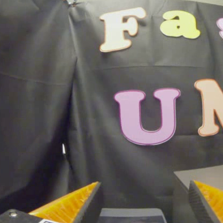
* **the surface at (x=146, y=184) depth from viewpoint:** 58 centimetres
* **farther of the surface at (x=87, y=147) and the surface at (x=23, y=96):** The surface at (x=87, y=147)
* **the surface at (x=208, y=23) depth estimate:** 60 centimetres
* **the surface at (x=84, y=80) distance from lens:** 66 centimetres
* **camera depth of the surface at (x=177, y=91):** 59 centimetres
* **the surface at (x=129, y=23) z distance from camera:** 67 centimetres
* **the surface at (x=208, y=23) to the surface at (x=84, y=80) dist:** 61 centimetres
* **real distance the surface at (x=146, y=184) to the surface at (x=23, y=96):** 53 centimetres
